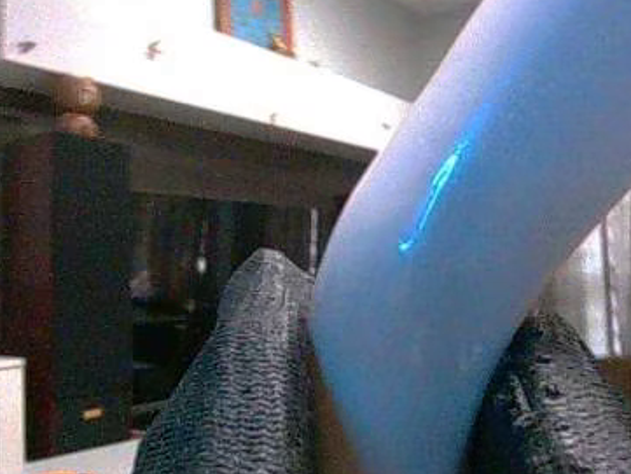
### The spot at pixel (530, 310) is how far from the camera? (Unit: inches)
2.9

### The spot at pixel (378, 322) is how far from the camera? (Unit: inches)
2.8

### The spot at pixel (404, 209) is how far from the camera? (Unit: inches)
2.8

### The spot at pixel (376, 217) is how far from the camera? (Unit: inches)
2.9

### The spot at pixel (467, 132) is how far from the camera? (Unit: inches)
2.8

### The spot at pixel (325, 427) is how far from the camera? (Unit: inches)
3.0

